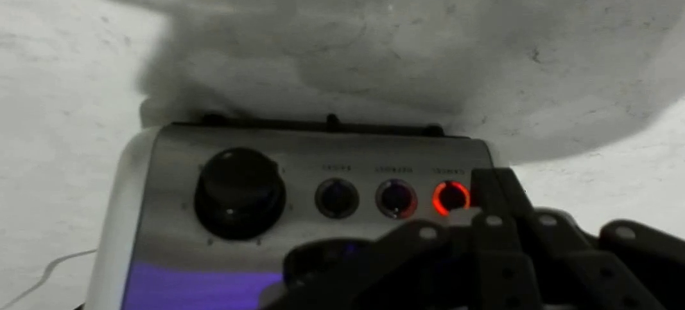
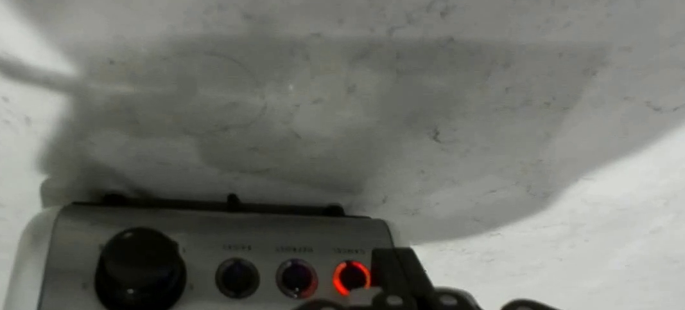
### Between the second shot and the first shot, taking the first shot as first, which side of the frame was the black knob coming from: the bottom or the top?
The top

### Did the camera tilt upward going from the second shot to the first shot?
No

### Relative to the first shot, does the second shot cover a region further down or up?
Up

